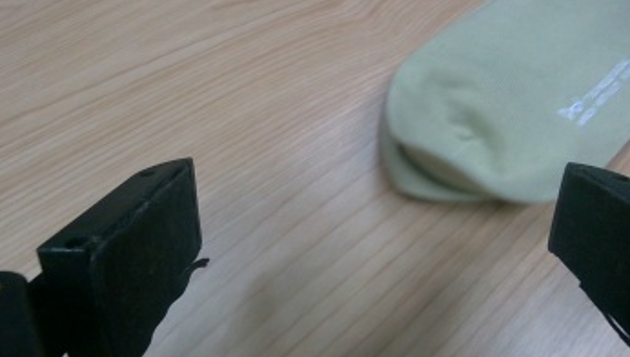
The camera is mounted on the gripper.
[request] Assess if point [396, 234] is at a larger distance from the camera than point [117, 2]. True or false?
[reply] false
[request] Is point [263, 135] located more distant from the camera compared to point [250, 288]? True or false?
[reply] true
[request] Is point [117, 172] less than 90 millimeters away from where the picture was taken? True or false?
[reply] false
